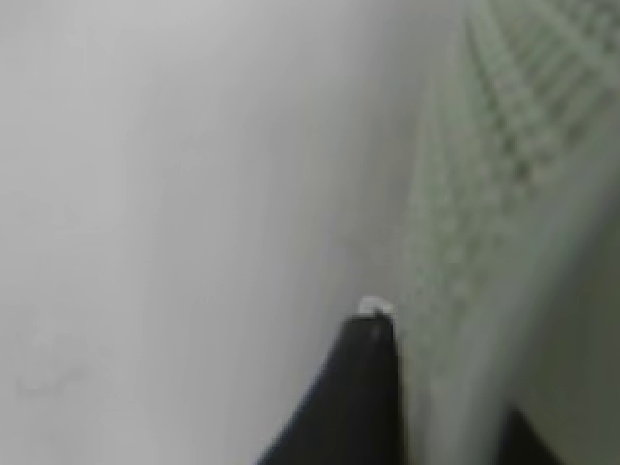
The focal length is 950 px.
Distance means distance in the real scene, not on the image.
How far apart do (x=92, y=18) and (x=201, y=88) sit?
0.094ft

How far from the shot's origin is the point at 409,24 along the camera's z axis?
21.1 cm

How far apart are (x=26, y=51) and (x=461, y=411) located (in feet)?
0.529

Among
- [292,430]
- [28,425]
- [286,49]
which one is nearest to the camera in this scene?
[292,430]

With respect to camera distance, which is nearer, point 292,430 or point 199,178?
point 292,430

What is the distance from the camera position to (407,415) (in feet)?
0.352

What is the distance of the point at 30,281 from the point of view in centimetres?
24.4

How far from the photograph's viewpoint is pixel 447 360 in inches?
4.10

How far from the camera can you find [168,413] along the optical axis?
0.255 meters

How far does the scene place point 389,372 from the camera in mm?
104

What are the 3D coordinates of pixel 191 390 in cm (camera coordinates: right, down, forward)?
(-3.0, 4.0, 25.2)

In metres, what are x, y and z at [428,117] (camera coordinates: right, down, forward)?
(0.027, -0.026, 0.211)

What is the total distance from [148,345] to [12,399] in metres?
0.039

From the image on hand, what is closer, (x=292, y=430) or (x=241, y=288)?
(x=292, y=430)

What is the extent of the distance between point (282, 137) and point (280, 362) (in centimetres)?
6.0

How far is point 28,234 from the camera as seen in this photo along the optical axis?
0.239 m

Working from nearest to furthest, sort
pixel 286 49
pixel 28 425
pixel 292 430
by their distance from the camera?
pixel 292 430, pixel 286 49, pixel 28 425

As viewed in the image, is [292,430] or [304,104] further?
[304,104]

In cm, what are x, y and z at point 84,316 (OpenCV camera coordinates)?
(-5.6, 2.0, 24.6)

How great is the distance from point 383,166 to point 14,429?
12.0 cm

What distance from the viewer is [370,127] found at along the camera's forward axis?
221 millimetres

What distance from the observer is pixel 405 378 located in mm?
106

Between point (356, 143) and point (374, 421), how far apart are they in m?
0.135
